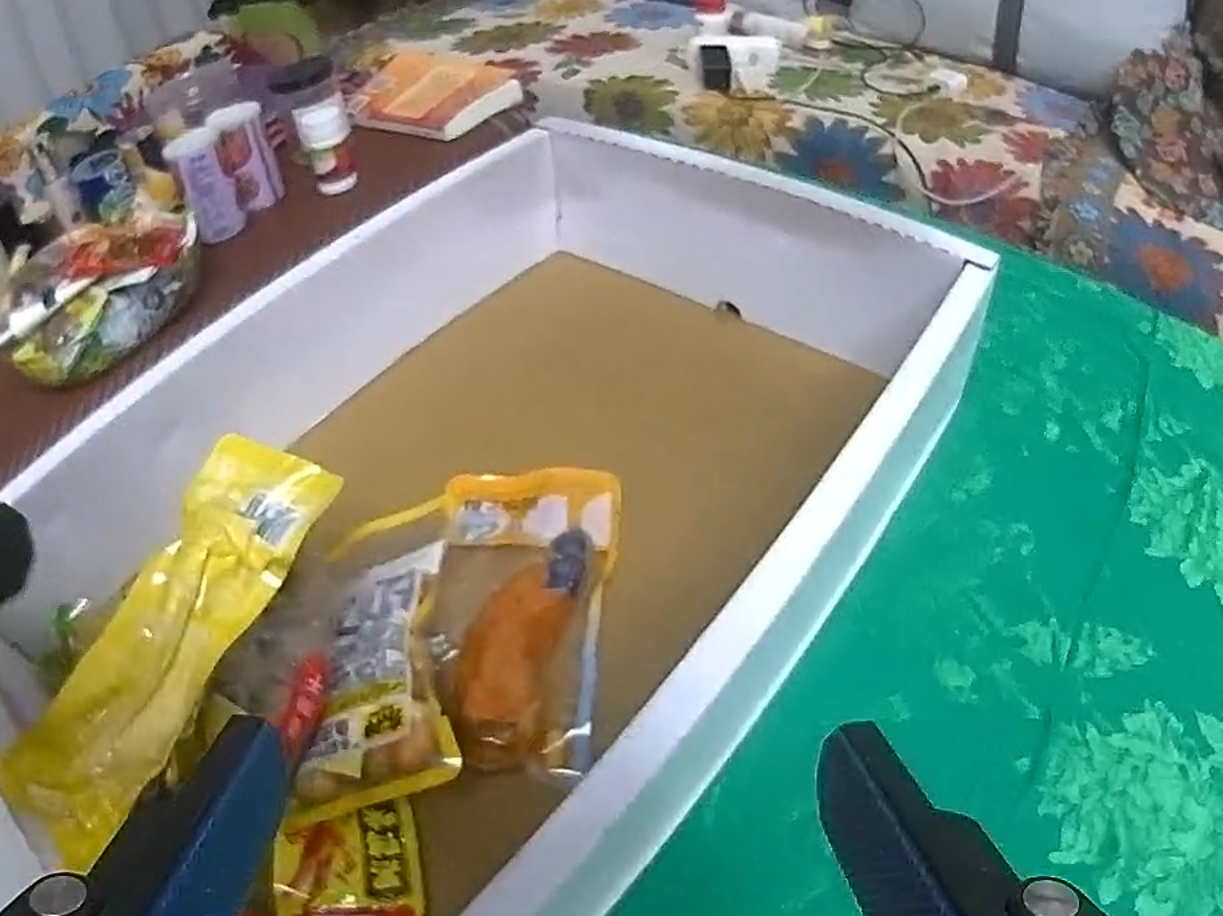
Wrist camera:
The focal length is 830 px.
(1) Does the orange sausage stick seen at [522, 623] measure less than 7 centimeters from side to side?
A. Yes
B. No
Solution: A
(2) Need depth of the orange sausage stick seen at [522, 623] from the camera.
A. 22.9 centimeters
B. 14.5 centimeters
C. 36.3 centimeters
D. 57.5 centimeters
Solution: C
